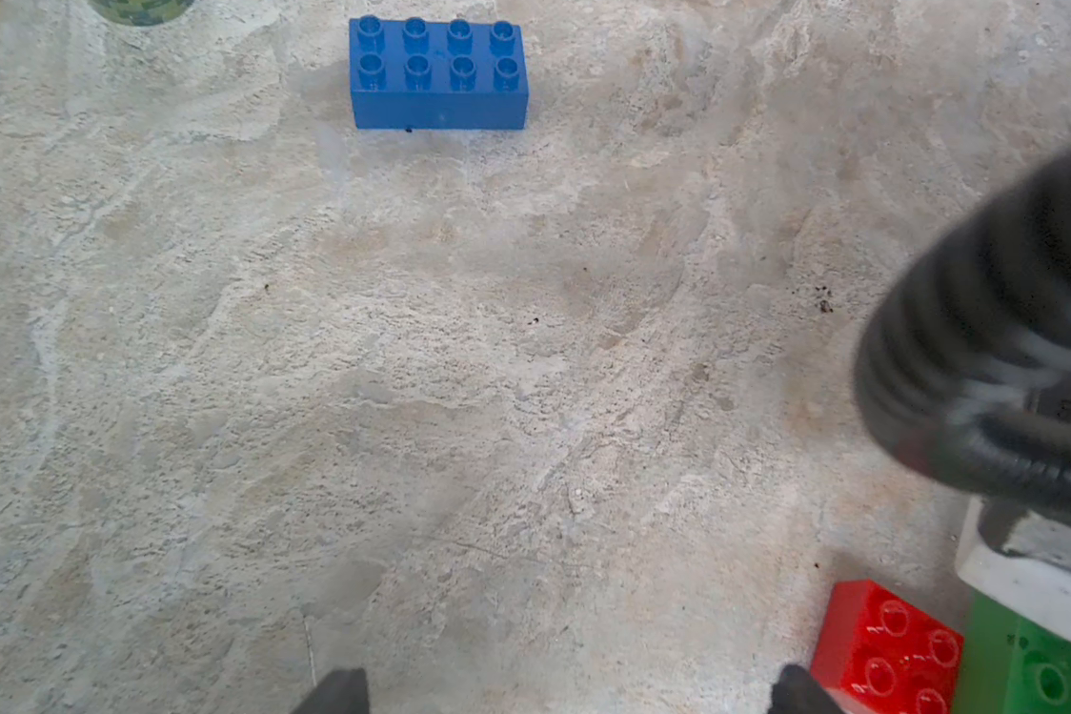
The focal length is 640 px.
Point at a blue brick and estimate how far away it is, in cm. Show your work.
Pixel: (444, 73)
Edge pixels: (350, 72), (526, 72)
Size in the image = 526 - 350 = 176 px
Physical size ≈ 6.0 cm
Distance = focal length · physical size / size in the image = 640 · 6.0 / 176 = 21.8 cm
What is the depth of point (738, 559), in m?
0.199
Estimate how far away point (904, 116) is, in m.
0.282
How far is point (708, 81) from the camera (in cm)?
27.0
